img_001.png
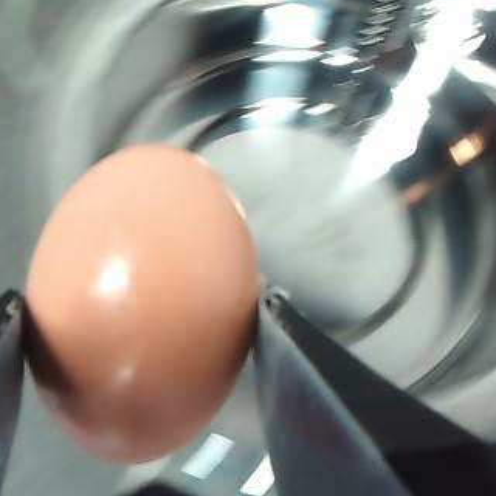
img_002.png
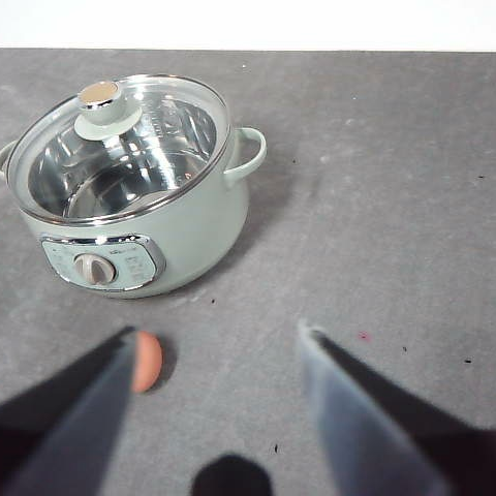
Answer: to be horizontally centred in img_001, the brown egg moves right.
